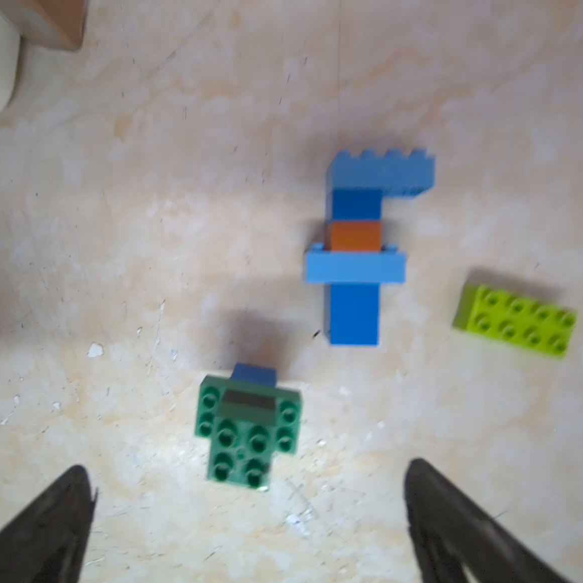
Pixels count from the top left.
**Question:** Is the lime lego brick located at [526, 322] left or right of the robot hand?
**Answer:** right

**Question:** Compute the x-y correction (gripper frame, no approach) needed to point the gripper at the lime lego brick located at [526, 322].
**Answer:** right 184mm, down 31mm

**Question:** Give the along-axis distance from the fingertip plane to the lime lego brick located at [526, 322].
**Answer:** roughly 130mm

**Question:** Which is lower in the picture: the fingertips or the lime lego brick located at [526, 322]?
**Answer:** the fingertips

